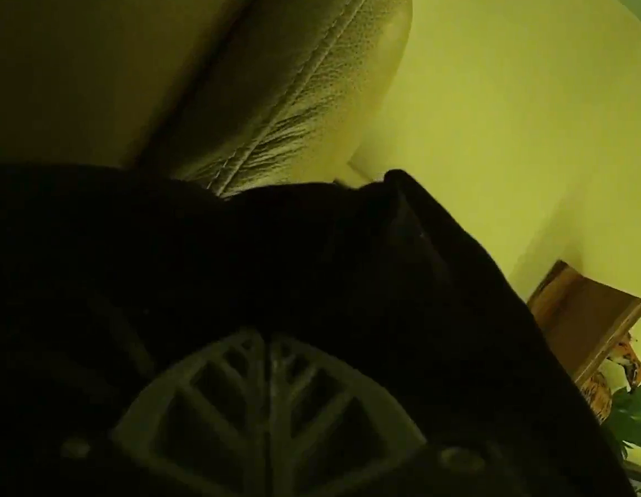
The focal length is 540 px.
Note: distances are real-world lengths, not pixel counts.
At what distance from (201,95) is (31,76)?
0.061 meters

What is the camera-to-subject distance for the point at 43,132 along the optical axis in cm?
14.3

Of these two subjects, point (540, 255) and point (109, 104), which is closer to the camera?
point (109, 104)

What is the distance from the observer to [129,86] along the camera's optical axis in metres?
0.155

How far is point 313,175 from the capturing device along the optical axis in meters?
0.215

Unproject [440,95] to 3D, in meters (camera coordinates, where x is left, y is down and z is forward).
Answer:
(-0.285, -0.352, 1.245)

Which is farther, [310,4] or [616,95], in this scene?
[616,95]

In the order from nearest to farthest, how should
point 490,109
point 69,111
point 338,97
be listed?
point 69,111, point 338,97, point 490,109

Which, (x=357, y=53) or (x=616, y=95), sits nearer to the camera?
(x=357, y=53)

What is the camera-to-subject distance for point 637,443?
4.255ft

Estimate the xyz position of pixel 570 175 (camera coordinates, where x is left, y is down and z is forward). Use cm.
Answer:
(-61.3, -17.2, 131.6)

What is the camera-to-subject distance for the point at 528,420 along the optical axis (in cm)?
9.2

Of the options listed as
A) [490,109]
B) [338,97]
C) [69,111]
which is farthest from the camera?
[490,109]

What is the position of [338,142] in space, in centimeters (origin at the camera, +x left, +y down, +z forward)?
(-0.9, -4.2, 21.8)

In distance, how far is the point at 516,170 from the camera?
129.7cm

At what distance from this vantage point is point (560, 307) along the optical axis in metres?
1.334

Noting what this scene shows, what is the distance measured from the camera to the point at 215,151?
18.5cm

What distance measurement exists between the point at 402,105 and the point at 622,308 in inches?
25.51

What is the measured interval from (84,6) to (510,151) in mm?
1281

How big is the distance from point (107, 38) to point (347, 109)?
9.7 cm

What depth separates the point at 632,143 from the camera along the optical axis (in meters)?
1.320

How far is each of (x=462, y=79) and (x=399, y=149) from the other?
0.222 meters

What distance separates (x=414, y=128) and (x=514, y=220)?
1.090ft
